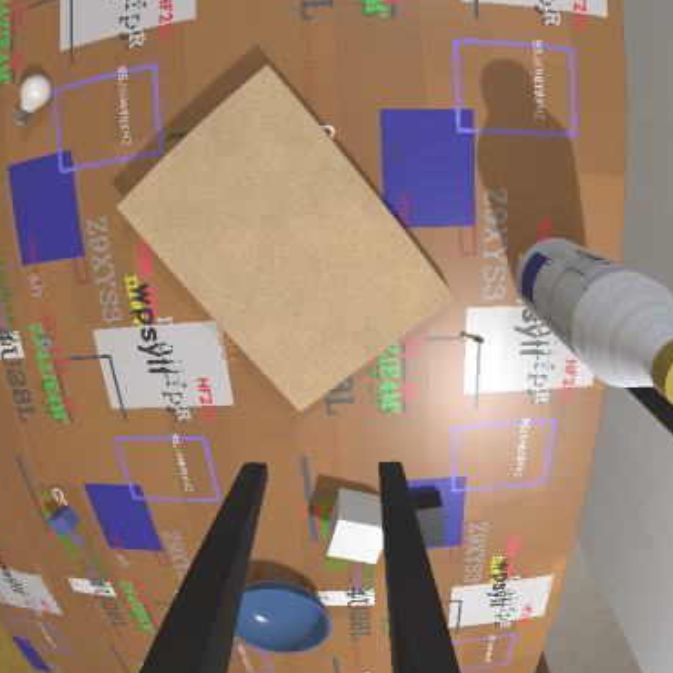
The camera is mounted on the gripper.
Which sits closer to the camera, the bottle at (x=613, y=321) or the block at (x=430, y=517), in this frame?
It looks like the bottle is nearer.
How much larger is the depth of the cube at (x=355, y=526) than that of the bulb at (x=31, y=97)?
The cube at (x=355, y=526) is 8.9cm farther back.
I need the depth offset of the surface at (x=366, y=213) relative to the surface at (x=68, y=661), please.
Looks like -24.4cm.
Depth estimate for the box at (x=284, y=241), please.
Close to 33.6cm.
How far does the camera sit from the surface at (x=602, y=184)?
Approximately 33.5cm.
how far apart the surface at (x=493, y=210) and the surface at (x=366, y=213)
Around 9.6cm.
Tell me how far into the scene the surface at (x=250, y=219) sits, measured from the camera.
Its depth is about 33.1cm.
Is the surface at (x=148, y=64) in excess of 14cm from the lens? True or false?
True.
